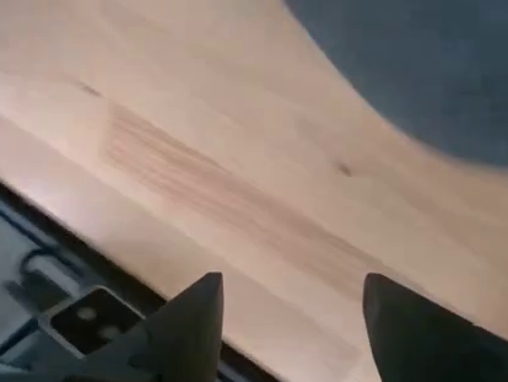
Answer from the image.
Question: how much further does the gripper need to advance to be level with the brim at [485, 74]
[A] 0.063 meters [B] 0.030 meters
Answer: [A]

Question: What's the horizontal offset of the brim at [485, 74] from the tool tip in this view?
[A] right: 0.073 meters [B] left: 0.073 meters
Answer: [A]

